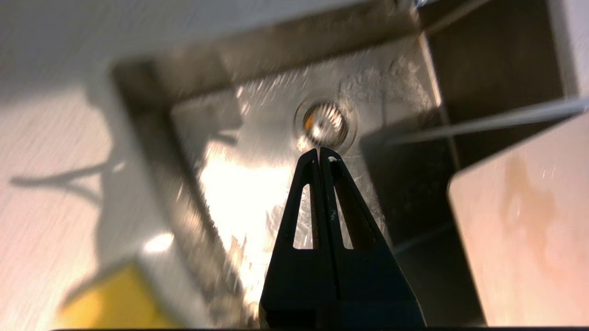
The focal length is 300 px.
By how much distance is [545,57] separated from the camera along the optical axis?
0.40m

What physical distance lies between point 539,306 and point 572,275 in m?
0.07

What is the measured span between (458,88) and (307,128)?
0.28 m

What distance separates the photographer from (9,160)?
22.9cm

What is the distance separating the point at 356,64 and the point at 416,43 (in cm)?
12.6

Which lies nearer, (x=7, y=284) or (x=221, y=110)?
(x=7, y=284)

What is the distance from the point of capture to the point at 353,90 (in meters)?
0.53

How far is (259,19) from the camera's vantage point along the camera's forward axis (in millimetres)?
283

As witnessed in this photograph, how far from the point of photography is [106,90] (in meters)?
0.25

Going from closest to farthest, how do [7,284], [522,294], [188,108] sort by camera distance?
1. [7,284]
2. [522,294]
3. [188,108]

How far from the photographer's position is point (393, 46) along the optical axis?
0.54m

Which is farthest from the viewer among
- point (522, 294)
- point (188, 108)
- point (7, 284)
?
point (188, 108)

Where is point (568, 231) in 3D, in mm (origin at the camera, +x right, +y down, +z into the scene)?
(359, 82, 395)

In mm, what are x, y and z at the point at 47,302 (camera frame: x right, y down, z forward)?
(-195, 104, 230)

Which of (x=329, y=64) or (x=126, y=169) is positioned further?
(x=329, y=64)

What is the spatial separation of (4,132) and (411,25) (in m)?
0.54

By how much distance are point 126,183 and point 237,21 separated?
177 millimetres

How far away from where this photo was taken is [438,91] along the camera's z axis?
567mm

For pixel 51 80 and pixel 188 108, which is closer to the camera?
pixel 51 80

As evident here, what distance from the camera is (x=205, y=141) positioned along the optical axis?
19.17 inches

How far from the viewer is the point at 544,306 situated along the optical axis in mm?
391

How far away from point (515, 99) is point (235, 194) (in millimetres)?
458

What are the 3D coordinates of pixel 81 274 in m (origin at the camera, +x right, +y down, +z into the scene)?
(-0.175, 0.085, 0.240)
